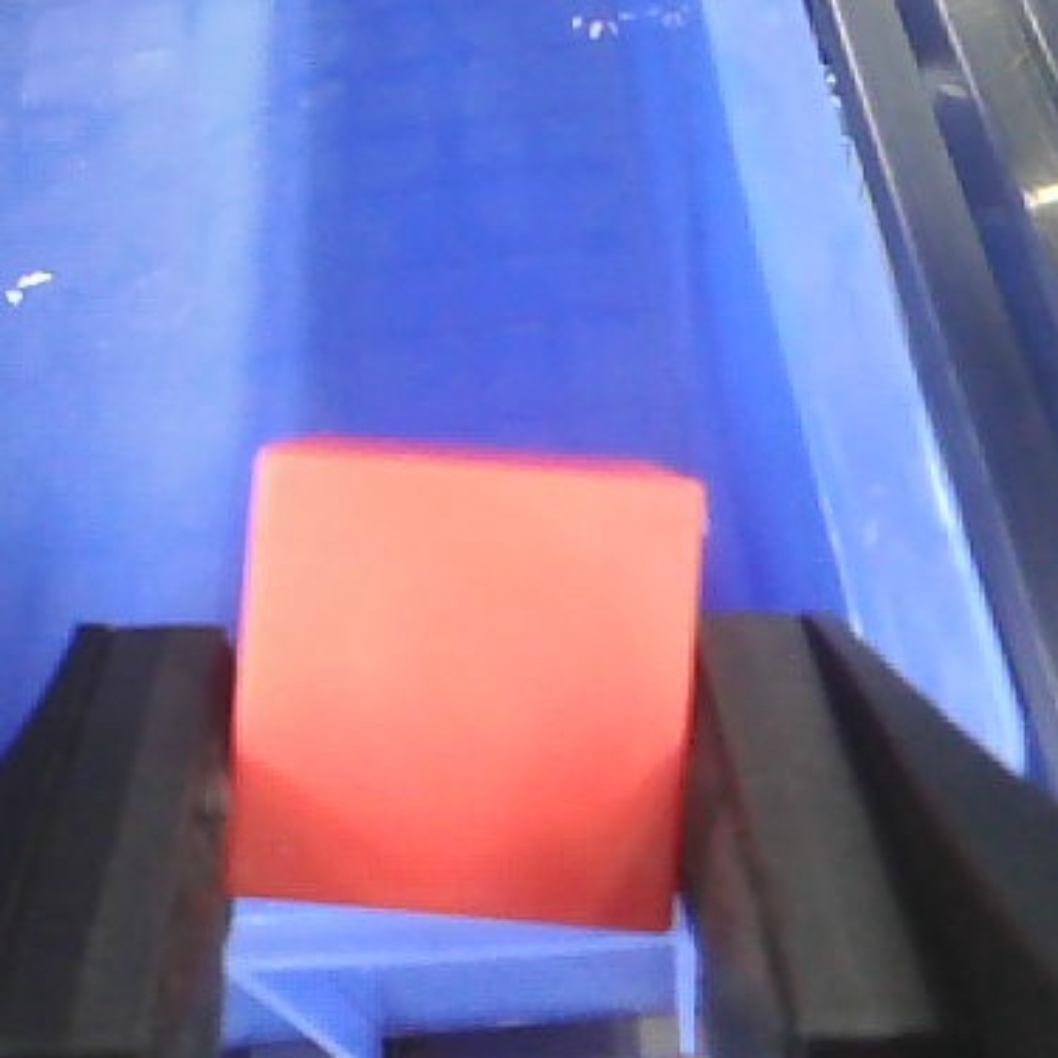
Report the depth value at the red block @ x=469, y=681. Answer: 10.6 centimetres
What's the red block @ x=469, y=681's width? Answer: 3.5 centimetres
